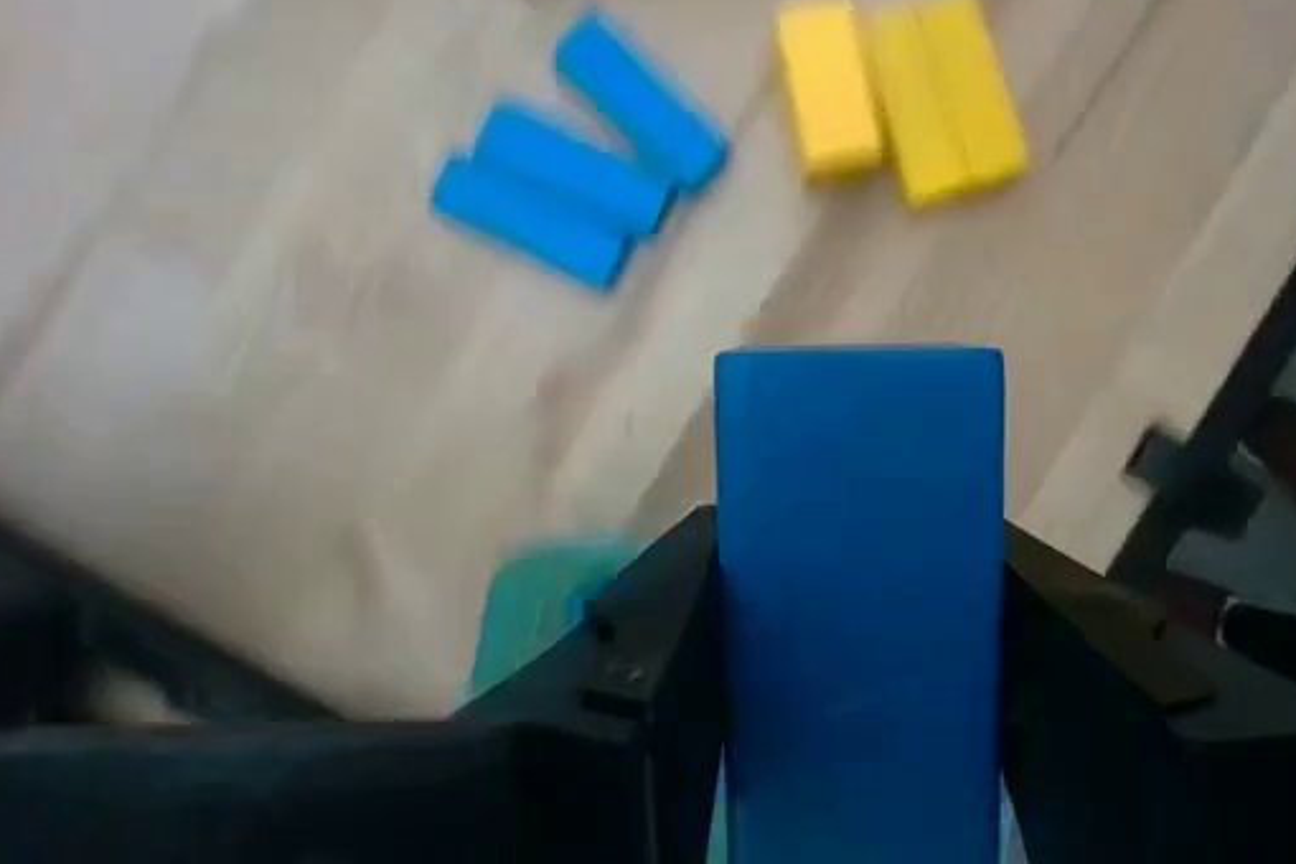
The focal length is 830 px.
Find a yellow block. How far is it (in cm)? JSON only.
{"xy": [819, 36], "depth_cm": 30.5}
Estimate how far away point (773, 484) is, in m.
0.087
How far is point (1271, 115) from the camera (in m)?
0.346
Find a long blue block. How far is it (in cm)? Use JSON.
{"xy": [857, 430], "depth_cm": 8.6}
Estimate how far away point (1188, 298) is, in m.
0.346
